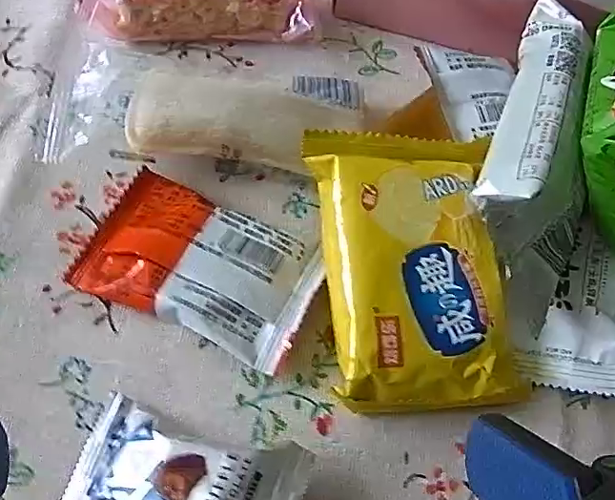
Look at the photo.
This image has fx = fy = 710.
how far is the surface at (220, 458) from the surface at (308, 48) in real life
Roughly is fine. roughly 18 cm
So how far is the surface at (551, 267) from the surface at (411, 38)? Roughly is fine. About 14 cm.
Tell me whether the surface at (551, 267) is closer to the camera than the surface at (538, 499). No.
Can you tell how far the surface at (455, 371) is from the camera? Roughly is fine. Approximately 20 cm.
Distance, the surface at (455, 371) to the surface at (137, 216)? Roughly is fine. Just about 11 cm.
